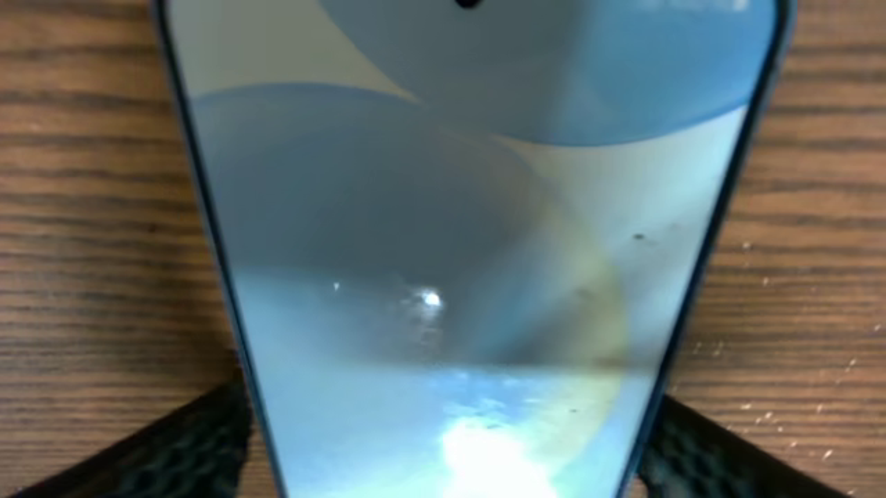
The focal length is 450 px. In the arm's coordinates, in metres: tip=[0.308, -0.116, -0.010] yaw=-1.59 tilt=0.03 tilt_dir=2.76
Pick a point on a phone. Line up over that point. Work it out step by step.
Phone: pixel (465, 154)
Spot straight below the gripper: (439, 409)
Error right in the image ≈ 0.004 m
Error up in the image ≈ 0.058 m
Image right, in the arm's axes = (cos(yaw), sin(yaw)) = (cos(-1.59), sin(-1.59)) = (-0.019, -1.000)
Image up, in the arm's axes = (-sin(yaw), cos(yaw)) = (1.000, -0.019)
Move = error right * image right + error up * image up = 0.004 * (-0.019, -1.000) + 0.058 * (1.000, -0.019) = (0.058, -0.005) m
Goal = tip + move = (0.308, -0.116) + (0.058, -0.005) = (0.366, -0.121) m
Distance to move = sqrt(0.058^2 + (-0.005)^2) = 0.058 m
Lined up already (within 0.02 m)? 0.058 >= 0.02, so no
